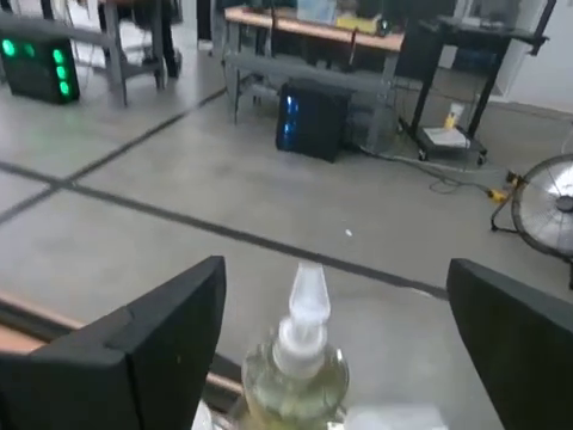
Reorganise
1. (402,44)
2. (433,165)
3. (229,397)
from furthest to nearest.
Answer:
(433,165) → (402,44) → (229,397)

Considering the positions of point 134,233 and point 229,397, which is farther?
point 134,233

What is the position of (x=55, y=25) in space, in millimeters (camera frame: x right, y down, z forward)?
(-1752, -1436, 2956)

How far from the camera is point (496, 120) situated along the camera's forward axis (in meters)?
4.261

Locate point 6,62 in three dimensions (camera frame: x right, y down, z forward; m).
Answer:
(-2.140, -1.164, 2.990)

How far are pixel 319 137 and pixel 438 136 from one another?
1308 mm

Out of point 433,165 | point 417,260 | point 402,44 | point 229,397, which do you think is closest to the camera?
point 229,397

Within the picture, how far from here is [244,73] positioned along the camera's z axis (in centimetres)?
306.5

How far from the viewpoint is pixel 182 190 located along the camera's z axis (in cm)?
225.9

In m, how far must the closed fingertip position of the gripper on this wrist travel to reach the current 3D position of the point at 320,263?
1.843

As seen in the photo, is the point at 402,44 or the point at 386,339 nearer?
the point at 386,339

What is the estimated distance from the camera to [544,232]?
2233 millimetres

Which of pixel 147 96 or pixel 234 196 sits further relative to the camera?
pixel 147 96

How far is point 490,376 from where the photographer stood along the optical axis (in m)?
0.085

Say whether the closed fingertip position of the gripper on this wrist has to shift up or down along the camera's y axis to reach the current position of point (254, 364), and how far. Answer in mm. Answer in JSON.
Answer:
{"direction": "down", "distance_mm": 69}

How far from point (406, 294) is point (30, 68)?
3119 millimetres

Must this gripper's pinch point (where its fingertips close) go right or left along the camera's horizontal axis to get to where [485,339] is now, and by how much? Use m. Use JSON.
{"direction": "right", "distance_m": 0.031}

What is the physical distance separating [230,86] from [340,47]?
0.896 metres

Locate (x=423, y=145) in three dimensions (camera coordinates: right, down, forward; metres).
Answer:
(1.170, -0.597, 3.276)

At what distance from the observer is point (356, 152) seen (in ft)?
9.928

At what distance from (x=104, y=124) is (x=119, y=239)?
137.5 cm

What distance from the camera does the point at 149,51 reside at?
348.6 cm

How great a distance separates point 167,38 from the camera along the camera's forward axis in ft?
11.818

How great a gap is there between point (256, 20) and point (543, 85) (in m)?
3.826

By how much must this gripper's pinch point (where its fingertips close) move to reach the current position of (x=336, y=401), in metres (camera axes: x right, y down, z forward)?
(0.015, 0.090, 0.115)

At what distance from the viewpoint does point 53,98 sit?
3.015 metres

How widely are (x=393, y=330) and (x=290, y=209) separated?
0.896m
